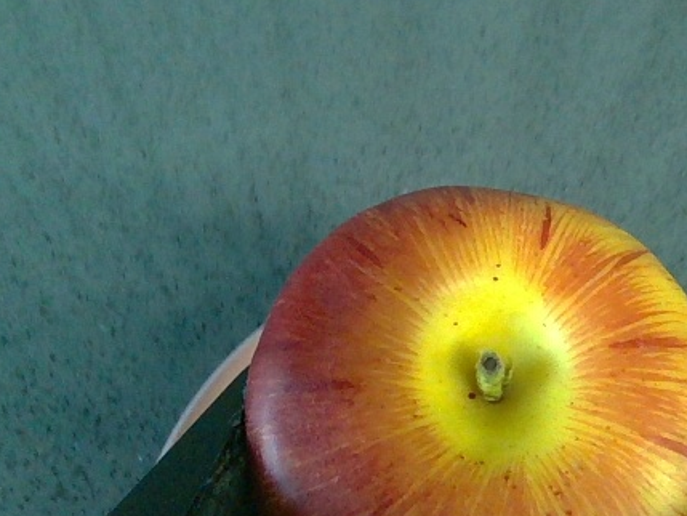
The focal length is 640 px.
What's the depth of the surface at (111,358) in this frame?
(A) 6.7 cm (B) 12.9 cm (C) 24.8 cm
(C) 24.8 cm
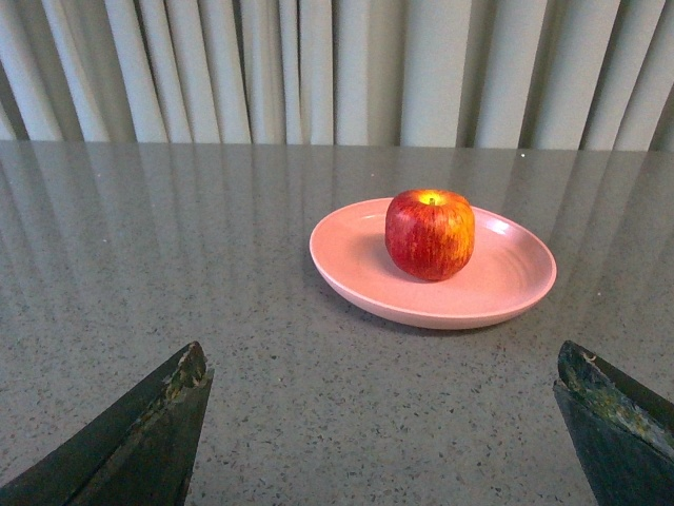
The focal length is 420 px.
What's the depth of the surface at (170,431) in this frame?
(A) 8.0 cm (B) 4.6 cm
(A) 8.0 cm
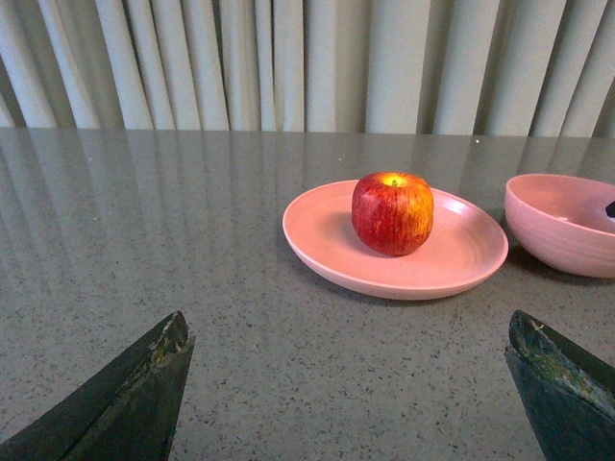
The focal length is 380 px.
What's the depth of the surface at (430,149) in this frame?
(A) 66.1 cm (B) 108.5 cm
(A) 66.1 cm
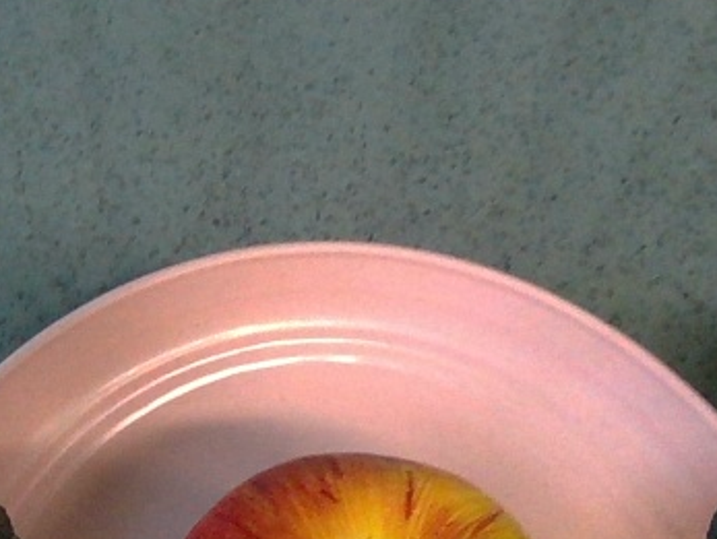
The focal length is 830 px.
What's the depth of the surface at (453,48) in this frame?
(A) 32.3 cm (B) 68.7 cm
(A) 32.3 cm
